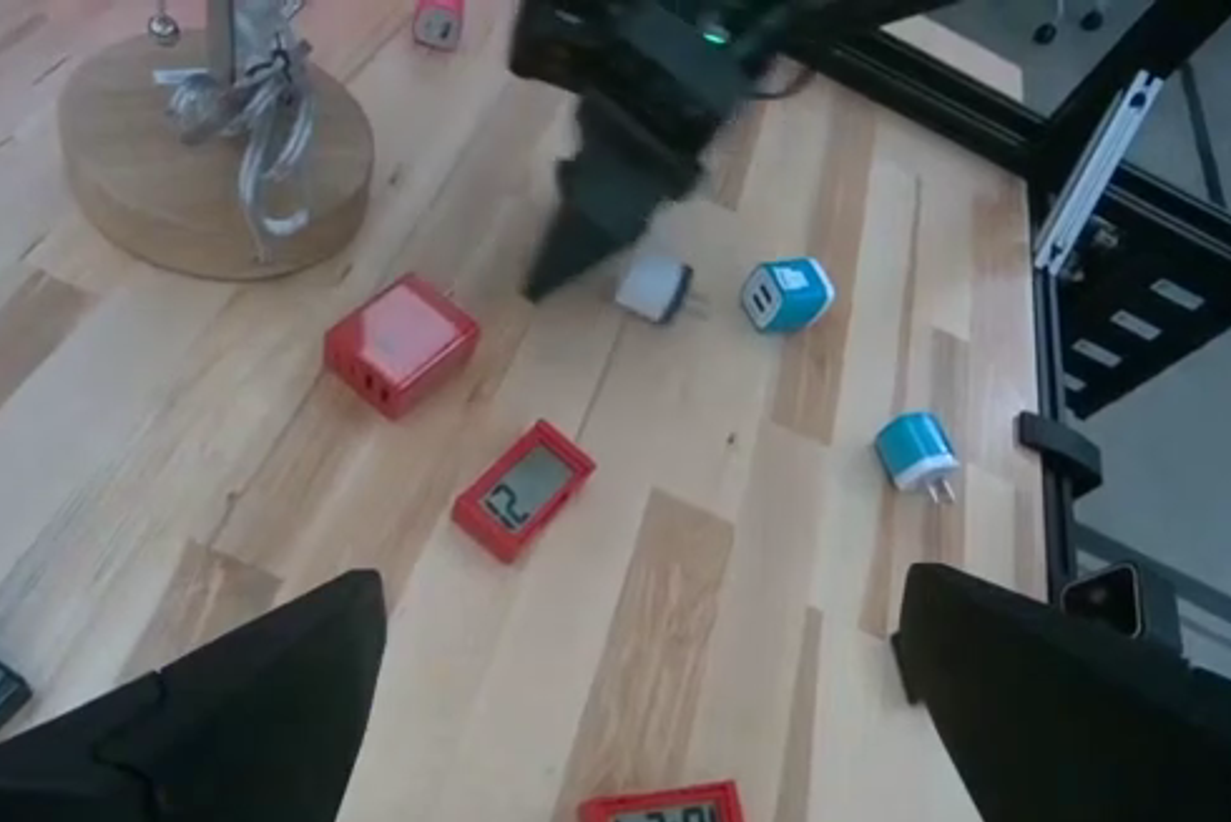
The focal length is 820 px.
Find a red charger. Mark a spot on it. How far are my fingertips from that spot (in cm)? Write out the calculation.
Where the fingertips would meet: at (656, 604), depth ≈ 11.0 cm
Red charger: at (400, 343), depth ≈ 37.0 cm
Forward = object depth − fingertip depth = 37.0 − 11.0 = 26.0 cm
Right of the fingertips ≈ -9.2 cm
Down from the fingertips ≈ -7.3 cm
Straight-line distance = √(forward² + right² + down²) = √(26.0² + (-9.2)² + (-7.3)²) = 28.5 cm
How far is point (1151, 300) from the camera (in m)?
0.727
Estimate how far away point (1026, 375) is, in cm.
54.9
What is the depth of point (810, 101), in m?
0.641
